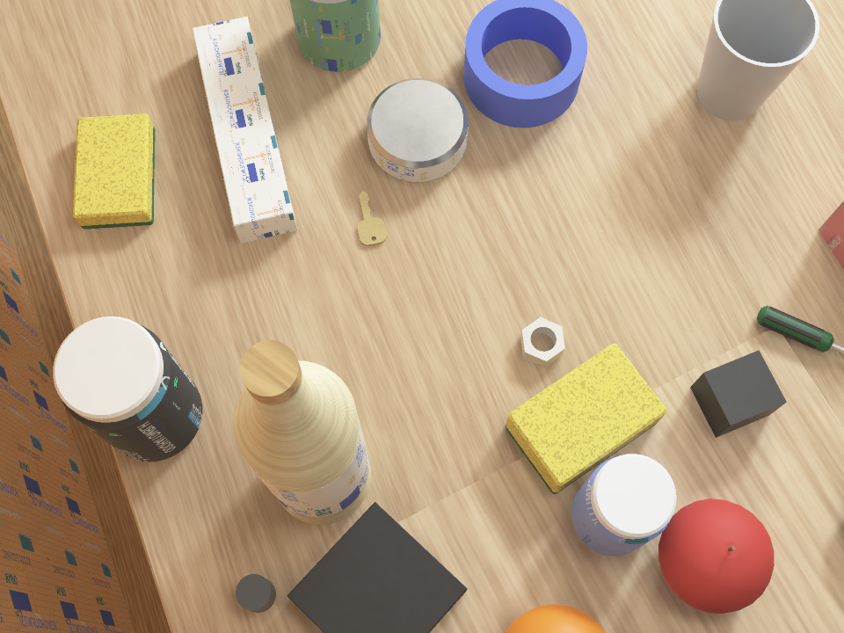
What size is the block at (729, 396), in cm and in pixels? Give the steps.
True size ≈ 5.9 cm
Edges: (702, 410), (772, 376)
Size in pixels = √((772 − 702)² + (410 − 376)²) = 78 px
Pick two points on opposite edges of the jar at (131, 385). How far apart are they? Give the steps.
True size ≈ 7.4 cm
Edges: (89, 428), (168, 349)
Size in pixels = √((168 − 89)² + (428 − 349)²) = 112 px
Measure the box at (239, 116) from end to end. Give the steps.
True size ≈ 19.5 cm
Edges: (218, 23), (267, 237)
Size in pixels = √((267 − 218)² + (237 − 23)²) = 220 px
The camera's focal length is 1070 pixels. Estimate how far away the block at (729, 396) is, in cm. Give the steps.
Distance = focal length × true size / size in pixels = 1070 × 5.9 / 78 = 80.9 cm
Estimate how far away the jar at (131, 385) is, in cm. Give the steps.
Distance = focal length × true size / size in pixels = 1070 × 7.4 / 112 = 70.7 cm
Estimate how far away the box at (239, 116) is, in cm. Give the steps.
Distance = focal length × true size / size in pixels = 1070 × 19.5 / 220 = 94.8 cm
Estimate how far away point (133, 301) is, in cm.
87.5
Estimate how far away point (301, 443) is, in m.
0.613
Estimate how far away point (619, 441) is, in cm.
79.5
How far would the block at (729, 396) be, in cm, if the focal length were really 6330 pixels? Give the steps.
Distance = focal length × true size / size in pixels = 6330 × 5.9 / 78 = 478.8 cm
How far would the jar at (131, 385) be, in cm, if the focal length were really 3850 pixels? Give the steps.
Distance = focal length × true size / size in pixels = 3850 × 7.4 / 112 = 254.4 cm
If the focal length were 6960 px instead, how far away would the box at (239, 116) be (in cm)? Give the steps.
Distance = focal length × true size / size in pixels = 6960 × 19.5 / 220 = 616.9 cm
